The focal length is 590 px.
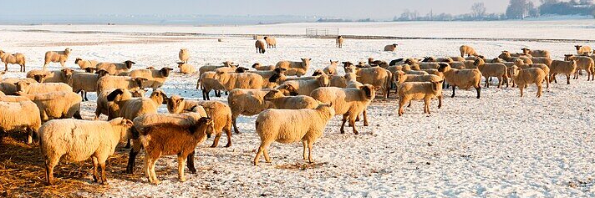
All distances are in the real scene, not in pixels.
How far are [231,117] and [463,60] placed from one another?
16846mm

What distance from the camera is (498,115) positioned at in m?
17.0

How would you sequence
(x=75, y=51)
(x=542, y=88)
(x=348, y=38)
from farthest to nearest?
(x=348, y=38), (x=75, y=51), (x=542, y=88)

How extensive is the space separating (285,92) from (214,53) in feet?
93.7

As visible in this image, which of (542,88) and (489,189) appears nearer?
(489,189)

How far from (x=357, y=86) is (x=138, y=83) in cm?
692

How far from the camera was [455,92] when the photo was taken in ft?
73.8

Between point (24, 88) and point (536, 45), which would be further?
point (536, 45)

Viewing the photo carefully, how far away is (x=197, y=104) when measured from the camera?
39.6 feet

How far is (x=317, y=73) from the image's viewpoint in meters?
19.7

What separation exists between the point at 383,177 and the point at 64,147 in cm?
519

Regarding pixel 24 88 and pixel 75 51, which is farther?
pixel 75 51

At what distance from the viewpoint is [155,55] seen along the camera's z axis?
39204 millimetres

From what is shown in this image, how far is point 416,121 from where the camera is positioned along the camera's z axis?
1593 cm

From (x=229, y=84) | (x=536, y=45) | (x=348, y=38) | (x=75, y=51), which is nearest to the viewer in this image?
(x=229, y=84)

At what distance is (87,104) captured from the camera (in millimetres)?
18580

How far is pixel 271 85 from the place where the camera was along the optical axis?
19.4m

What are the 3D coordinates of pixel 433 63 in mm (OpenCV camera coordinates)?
(5625, -1460, 24816)

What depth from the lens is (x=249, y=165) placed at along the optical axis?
10.7 meters

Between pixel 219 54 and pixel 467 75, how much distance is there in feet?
75.2

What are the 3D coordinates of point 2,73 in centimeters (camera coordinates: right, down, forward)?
(-1142, -101, 2219)

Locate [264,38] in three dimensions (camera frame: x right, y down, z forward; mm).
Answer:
(-3223, -5908, 56846)

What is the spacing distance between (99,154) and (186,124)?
4.81ft
